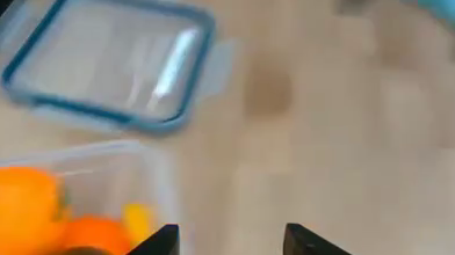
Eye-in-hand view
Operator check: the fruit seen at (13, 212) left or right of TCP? Should be left.
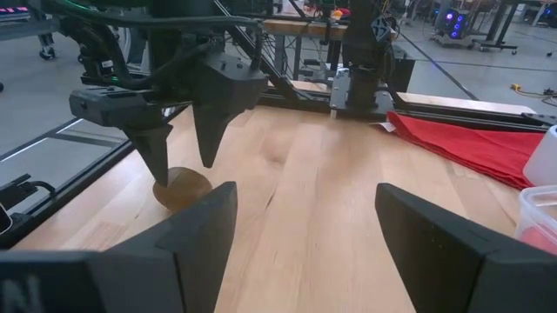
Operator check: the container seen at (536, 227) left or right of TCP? Should be right.
